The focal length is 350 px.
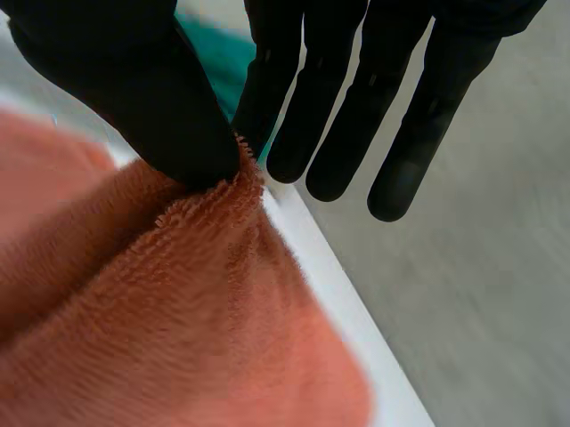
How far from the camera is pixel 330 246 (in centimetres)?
64.8

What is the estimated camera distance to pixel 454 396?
1.921 ft

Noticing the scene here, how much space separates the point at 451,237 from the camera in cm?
62.2

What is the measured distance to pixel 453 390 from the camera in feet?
1.93

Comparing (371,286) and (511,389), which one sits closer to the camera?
(511,389)

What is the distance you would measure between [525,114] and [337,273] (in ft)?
1.36

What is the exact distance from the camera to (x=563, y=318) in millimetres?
527

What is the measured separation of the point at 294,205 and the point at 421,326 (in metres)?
0.32

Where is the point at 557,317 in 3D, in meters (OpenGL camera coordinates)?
(0.422, -0.163, -0.531)

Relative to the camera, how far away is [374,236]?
0.69 meters

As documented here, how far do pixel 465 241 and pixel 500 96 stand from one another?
0.861ft

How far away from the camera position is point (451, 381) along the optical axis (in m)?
0.59

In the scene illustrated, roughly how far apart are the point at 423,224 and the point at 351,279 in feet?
0.56

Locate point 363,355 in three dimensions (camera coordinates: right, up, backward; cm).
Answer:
(10.7, -19.0, -45.8)

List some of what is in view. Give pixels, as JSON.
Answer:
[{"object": "orange towel", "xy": [178, 311]}]

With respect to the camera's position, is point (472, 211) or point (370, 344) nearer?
point (370, 344)

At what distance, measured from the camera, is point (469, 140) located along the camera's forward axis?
0.63 m
